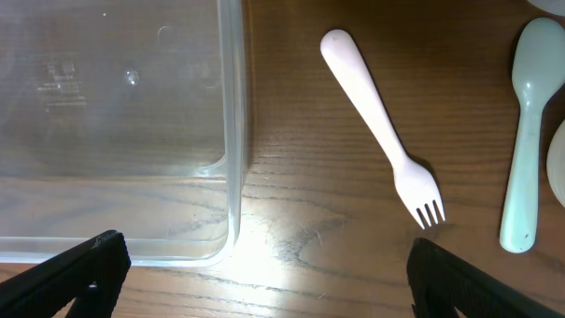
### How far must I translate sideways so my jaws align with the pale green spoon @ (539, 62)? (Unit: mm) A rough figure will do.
Right 172 mm

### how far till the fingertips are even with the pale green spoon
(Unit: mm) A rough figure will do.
124 mm

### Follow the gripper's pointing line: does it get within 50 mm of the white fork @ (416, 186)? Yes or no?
No

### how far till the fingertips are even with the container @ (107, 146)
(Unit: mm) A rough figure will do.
149 mm

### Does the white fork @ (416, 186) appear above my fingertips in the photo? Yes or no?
Yes

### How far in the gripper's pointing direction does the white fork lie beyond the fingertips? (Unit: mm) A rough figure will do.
112 mm

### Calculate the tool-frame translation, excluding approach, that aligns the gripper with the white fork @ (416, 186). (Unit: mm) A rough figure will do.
Right 108 mm; down 42 mm

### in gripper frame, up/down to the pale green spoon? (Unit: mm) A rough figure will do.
Up 42 mm

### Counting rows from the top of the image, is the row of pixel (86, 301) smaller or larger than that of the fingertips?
Larger

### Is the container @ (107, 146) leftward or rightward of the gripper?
Left

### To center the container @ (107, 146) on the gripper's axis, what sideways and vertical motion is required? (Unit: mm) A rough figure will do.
Left 126 mm; down 28 mm

